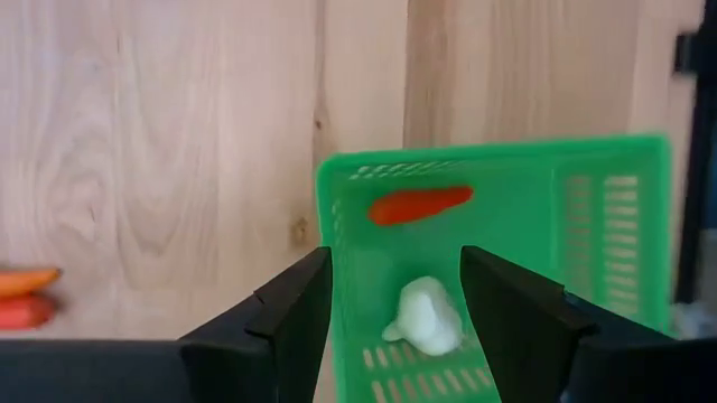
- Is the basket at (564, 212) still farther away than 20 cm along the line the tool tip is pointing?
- no
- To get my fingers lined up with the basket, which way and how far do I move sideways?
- right 10.6 cm
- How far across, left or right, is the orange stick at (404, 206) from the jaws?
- right 1.2 cm
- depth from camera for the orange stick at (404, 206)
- 18.5 cm
